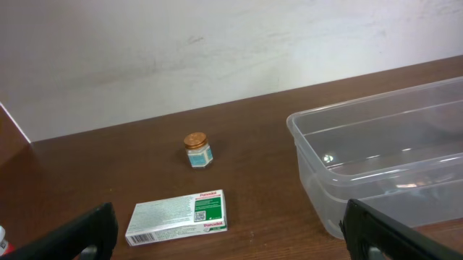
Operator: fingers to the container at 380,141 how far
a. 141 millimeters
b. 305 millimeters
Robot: b
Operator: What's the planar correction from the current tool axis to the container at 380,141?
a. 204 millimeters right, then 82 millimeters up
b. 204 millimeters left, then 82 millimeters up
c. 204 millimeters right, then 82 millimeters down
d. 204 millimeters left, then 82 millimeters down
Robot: c
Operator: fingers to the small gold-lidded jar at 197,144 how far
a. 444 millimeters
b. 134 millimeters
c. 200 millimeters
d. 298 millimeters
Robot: d
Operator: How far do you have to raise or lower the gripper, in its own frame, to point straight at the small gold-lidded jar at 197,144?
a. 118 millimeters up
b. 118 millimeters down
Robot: b
